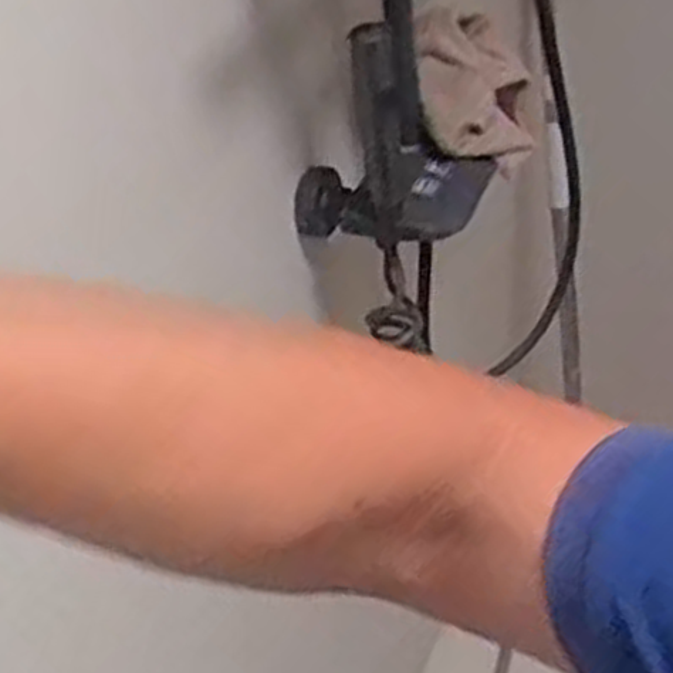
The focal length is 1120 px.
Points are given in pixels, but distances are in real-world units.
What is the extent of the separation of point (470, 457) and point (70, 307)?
4.88 inches

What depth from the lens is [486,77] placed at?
947 mm

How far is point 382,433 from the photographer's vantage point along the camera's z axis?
1.070 ft

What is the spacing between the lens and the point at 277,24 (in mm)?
820

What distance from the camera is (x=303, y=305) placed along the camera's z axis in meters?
0.960

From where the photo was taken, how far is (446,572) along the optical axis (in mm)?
347

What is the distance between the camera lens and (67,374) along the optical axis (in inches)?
12.09

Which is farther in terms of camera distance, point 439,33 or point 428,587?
point 439,33

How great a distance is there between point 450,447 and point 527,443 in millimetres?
23

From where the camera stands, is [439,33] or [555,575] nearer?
[555,575]

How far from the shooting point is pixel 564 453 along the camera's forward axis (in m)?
0.328

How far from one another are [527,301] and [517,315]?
0.056 meters

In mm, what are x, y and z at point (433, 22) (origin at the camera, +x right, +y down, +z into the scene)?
(84, -272, 980)

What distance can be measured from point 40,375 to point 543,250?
4.299 feet

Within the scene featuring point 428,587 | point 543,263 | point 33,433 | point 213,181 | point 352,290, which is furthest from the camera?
point 543,263

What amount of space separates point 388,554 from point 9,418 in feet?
0.406

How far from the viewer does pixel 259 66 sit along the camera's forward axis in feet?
2.744

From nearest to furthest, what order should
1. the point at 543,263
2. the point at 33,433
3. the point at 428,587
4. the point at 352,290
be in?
the point at 33,433 → the point at 428,587 → the point at 352,290 → the point at 543,263

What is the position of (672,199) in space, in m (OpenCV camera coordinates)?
(0.482, -0.196, 1.621)

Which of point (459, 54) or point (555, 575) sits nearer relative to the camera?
point (555, 575)

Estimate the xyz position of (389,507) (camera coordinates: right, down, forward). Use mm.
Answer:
(16, 51, 333)

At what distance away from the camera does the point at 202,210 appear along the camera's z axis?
0.926 m

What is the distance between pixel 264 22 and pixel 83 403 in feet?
1.860
